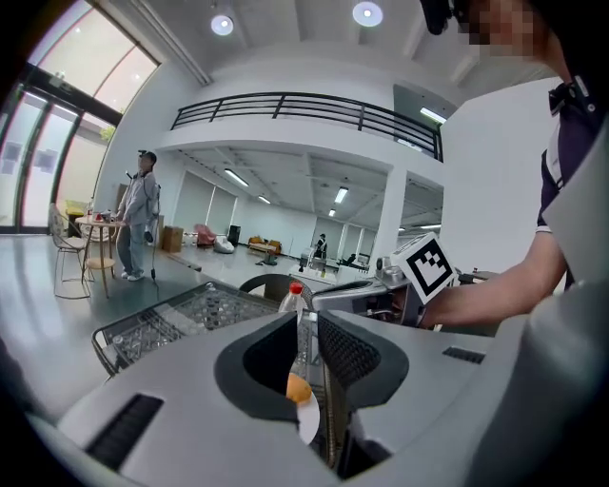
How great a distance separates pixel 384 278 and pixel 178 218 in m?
5.40

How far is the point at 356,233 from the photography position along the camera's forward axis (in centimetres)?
502.6

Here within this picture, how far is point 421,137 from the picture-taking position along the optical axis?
6.201ft

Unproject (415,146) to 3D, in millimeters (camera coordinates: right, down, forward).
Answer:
(2009, -1758, 1943)

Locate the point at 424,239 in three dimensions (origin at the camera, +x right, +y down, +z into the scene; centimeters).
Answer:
(14.1, -0.4, 14.1)

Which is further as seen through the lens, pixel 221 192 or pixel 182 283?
pixel 221 192

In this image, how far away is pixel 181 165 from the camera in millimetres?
3089

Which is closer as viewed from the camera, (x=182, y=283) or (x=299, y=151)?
(x=182, y=283)

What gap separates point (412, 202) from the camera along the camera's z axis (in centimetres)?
306.7

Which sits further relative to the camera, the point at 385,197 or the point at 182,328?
the point at 385,197

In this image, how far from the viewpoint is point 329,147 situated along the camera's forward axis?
1.85 m

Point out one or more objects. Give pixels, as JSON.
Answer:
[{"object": "food", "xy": [297, 388]}]

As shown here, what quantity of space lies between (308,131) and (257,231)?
13.956ft

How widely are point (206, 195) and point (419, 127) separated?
6508 mm

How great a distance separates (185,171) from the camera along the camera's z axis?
130.37 inches

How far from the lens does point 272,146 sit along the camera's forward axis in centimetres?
210.4

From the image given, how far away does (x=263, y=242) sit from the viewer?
538.5 cm

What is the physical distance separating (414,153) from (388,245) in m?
1.52
